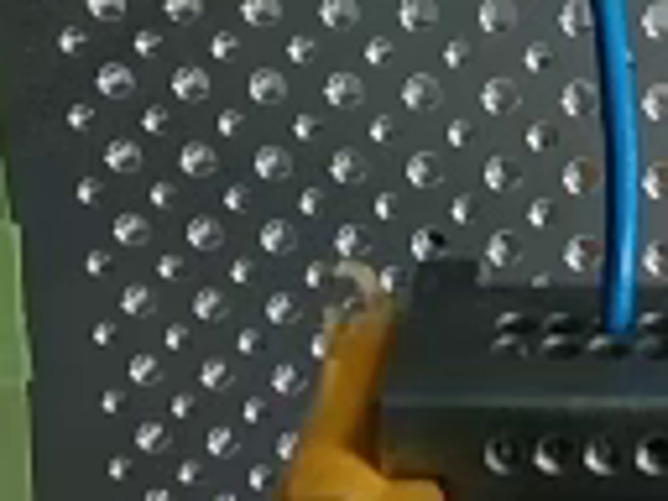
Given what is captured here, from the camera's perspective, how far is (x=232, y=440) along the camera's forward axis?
0.44 meters

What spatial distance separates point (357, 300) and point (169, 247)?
5.2 centimetres

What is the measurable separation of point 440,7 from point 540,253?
0.217 feet

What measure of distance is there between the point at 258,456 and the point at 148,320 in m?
0.05

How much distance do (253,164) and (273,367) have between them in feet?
0.19

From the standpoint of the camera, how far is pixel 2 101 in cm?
42.7

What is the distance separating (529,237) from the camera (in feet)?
1.28

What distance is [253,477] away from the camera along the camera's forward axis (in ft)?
1.46

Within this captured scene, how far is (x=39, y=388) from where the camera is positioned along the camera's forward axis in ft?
1.50

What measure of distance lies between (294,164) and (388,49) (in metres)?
0.04

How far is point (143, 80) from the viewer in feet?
1.35

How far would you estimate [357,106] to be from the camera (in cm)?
39.5

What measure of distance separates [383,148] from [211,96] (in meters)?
0.05

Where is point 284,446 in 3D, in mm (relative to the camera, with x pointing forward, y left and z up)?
(438, 13, -53)

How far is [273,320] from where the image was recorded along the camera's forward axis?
42.4 centimetres

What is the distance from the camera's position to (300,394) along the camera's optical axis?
0.43 m

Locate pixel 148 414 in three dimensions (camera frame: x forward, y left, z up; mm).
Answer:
(447, 49, -44)

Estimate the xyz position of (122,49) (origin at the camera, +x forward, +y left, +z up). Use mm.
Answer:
(411, 52, 51)
